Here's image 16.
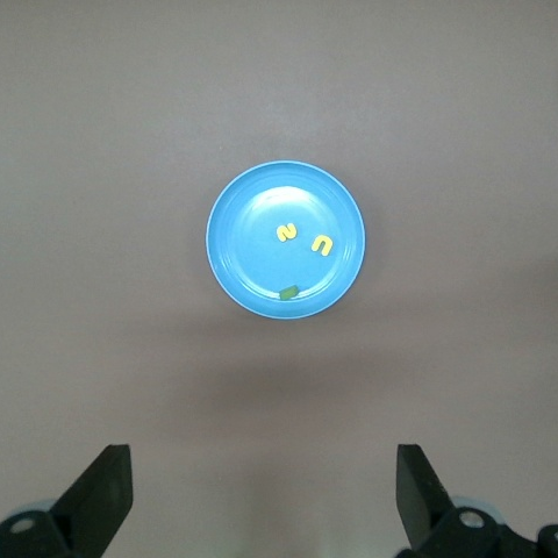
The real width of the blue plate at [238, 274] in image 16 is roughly 0.20 meters.
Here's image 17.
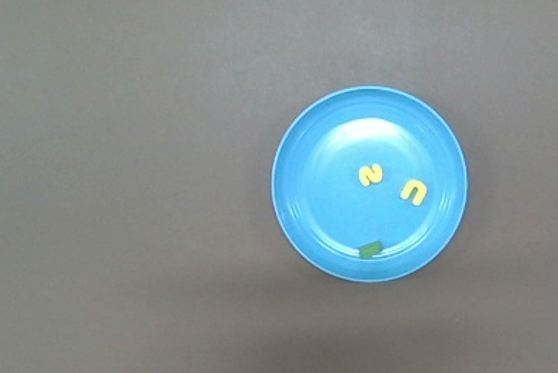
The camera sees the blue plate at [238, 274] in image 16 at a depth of 0.58 meters.
